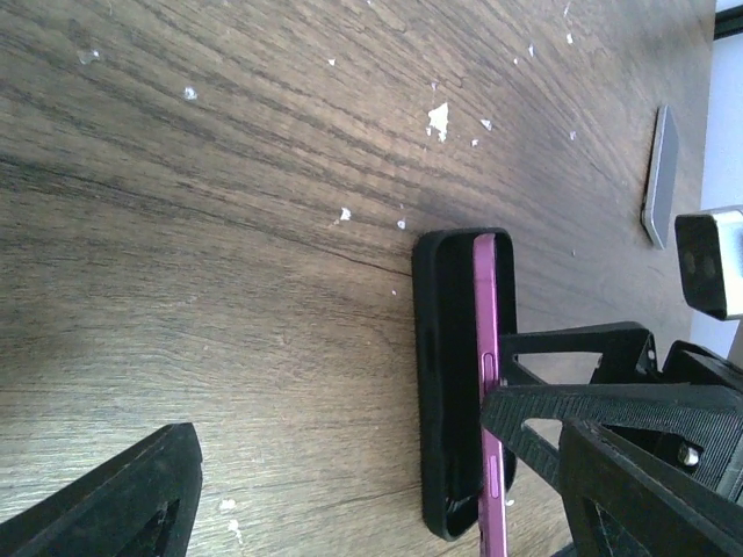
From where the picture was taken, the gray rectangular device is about 46 cm away.
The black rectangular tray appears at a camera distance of 21 cm.
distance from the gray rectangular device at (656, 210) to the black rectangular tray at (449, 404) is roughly 37 cm
